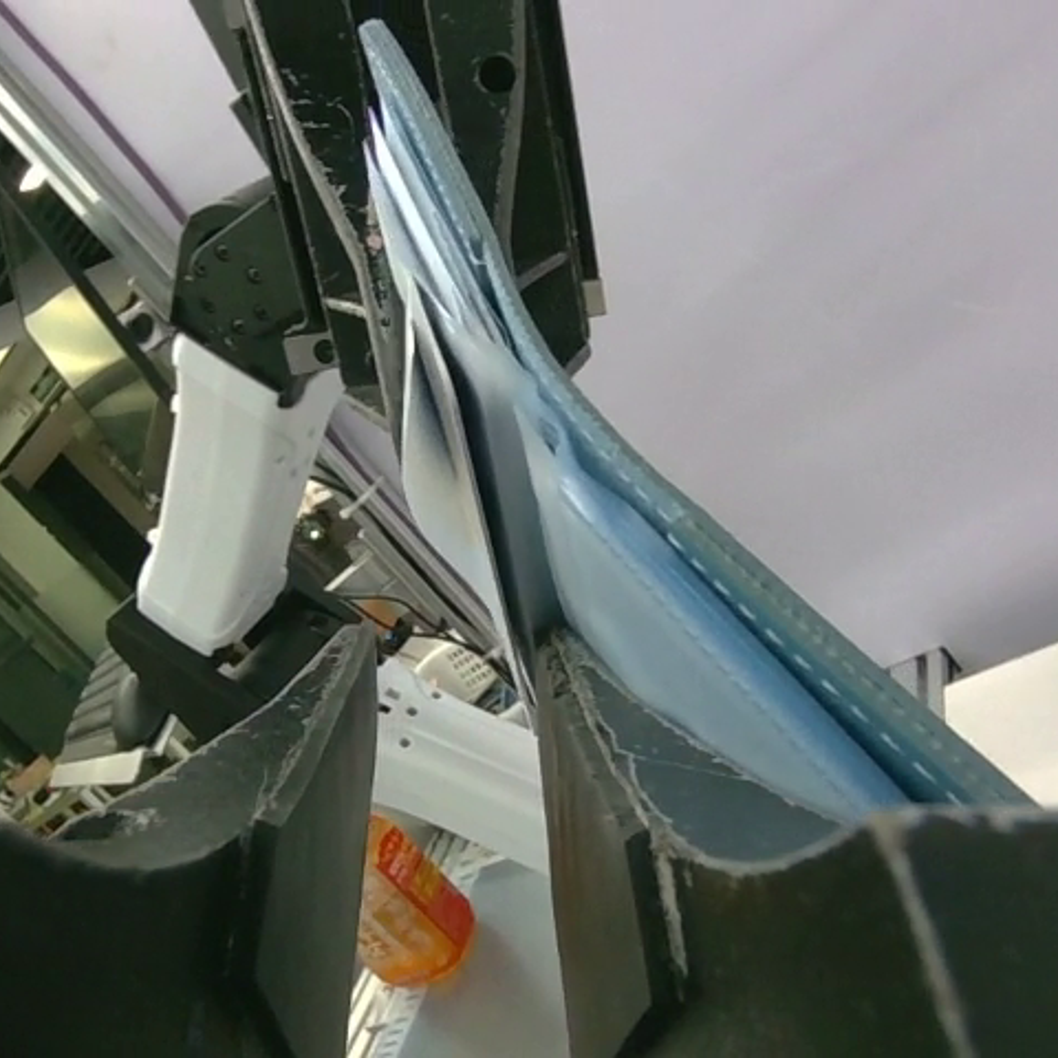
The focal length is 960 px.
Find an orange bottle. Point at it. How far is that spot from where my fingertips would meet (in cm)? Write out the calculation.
Where the fingertips would meet: at (454, 639), depth ≈ 15.0 cm
Orange bottle: at (413, 909), depth ≈ 79.0 cm
Ahead = object depth - fingertip depth = 79.0 - 15.0 = 64.0 cm
Right of the fingertips ≈ -4.1 cm
Down from the fingertips ≈ 29.6 cm
Straight-line distance = sqrt(ahead^2 + right^2 + down^2) = sqrt(64.0^2 + (-4.1)^2 + 29.6^2) = 70.6 cm
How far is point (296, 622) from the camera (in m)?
0.512
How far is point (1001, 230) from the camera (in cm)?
54.6
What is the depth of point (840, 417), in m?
0.637
